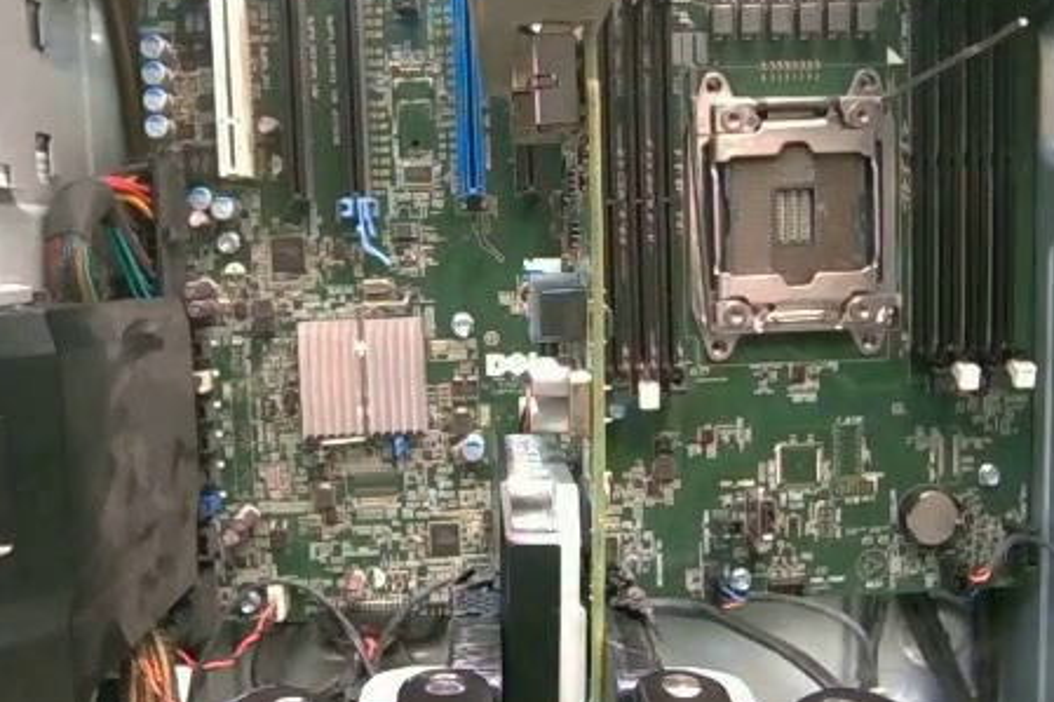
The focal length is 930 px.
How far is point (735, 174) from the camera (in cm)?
33.0
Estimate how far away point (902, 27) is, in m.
0.331
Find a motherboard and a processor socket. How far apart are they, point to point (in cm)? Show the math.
Motherboard: pixel (820, 369), depth ≈ 34.0 cm
Processor socket: pixel (794, 181), depth ≈ 33.1 cm
Difference across the image ≈ 6.9 cm
Depth difference = 34.0 - 33.1 = 0.9 cm
Total distance = √(difference across the image² + depth difference²) = √(6.9² + 0.9²) = 7.0 cm
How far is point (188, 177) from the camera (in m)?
0.323
